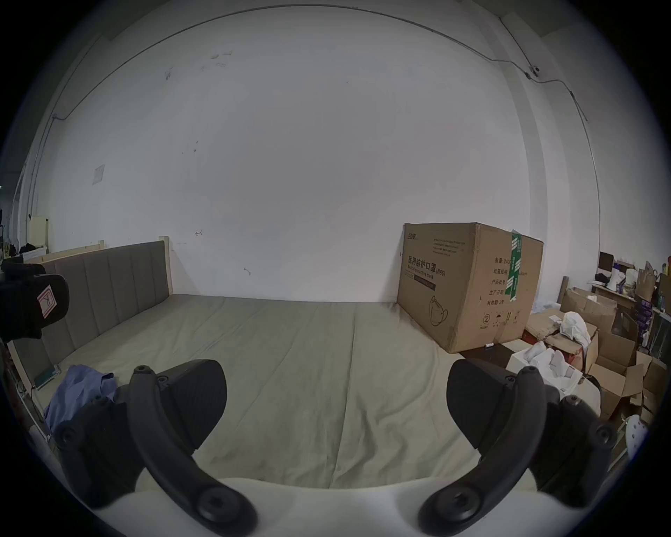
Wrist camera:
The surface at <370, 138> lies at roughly 101.7 cm from the camera.
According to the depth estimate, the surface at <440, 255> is 78.0 cm from the camera.
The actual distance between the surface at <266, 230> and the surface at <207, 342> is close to 68.4 cm.
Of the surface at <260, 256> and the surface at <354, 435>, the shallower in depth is the surface at <354, 435>.
